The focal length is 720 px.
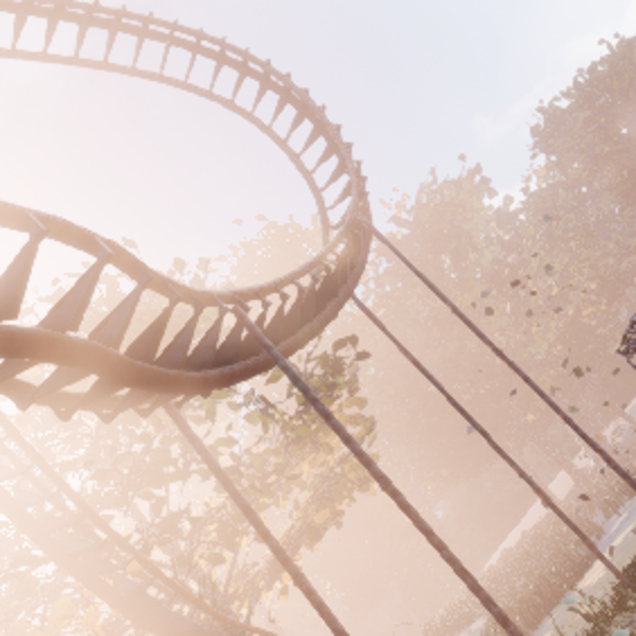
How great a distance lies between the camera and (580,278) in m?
74.3

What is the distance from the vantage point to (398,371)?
71.2 metres

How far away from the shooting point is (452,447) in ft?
209

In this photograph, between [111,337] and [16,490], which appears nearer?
[111,337]

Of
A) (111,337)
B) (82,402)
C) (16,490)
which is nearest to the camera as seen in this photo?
(111,337)

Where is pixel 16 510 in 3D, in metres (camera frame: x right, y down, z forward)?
(-6.73, 4.24, 19.97)

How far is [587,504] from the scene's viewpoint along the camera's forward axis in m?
49.8

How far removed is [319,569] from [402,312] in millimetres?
33053

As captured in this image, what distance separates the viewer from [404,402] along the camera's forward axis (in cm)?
6783

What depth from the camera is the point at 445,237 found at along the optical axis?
3056 inches

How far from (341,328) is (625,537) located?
38.9 m

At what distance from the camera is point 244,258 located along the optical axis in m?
78.9

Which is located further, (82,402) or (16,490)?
(16,490)

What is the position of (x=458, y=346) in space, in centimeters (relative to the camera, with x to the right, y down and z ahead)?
(1313, 226, 6541)

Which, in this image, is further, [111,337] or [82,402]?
[82,402]

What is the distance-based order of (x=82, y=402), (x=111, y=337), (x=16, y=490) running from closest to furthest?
1. (x=111, y=337)
2. (x=82, y=402)
3. (x=16, y=490)

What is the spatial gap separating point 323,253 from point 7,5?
1265 centimetres

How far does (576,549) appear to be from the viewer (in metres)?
37.2

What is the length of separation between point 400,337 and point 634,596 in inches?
2044

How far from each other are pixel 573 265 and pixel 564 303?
4.17 meters

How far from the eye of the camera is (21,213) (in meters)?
8.74

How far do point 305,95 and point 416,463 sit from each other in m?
57.5

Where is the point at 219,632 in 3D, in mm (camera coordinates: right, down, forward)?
(-2607, 9457, 25680)
